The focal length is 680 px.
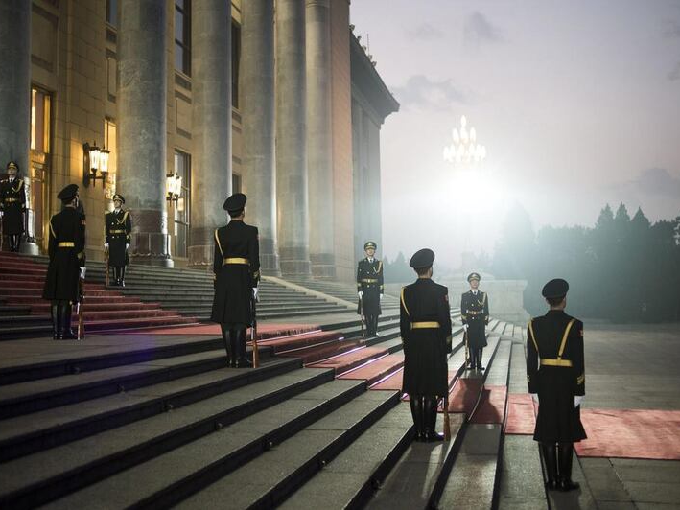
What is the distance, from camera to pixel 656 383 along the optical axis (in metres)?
14.8

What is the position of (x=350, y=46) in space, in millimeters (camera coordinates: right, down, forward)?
(728, -14418, 46938)

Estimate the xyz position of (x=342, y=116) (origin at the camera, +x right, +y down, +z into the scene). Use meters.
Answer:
(0.18, -8.63, 42.28)

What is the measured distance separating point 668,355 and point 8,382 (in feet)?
73.3

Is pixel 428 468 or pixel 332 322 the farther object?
pixel 332 322

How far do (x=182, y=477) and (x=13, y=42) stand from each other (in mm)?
12929

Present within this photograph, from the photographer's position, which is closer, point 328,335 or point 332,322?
point 328,335

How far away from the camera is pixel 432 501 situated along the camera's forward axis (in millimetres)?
5461

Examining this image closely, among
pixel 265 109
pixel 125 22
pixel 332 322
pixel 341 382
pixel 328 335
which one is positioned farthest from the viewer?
pixel 265 109

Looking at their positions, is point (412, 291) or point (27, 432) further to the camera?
point (412, 291)

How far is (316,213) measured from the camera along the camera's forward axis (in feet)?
112

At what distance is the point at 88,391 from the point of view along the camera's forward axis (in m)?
5.78

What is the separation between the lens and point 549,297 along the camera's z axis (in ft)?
21.0

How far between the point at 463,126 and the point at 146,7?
45.6ft

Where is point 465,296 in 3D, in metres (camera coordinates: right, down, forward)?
(2.60, 0.86, 14.06)

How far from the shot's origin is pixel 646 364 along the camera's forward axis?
19507 mm

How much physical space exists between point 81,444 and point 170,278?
12.5 meters

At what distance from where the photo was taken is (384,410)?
831cm

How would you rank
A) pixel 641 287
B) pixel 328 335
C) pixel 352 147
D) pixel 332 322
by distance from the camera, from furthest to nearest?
pixel 641 287, pixel 352 147, pixel 332 322, pixel 328 335

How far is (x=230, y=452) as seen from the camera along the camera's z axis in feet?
16.9

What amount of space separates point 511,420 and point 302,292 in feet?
51.7

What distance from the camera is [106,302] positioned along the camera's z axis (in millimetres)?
12536

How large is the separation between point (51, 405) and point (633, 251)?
80.8 m
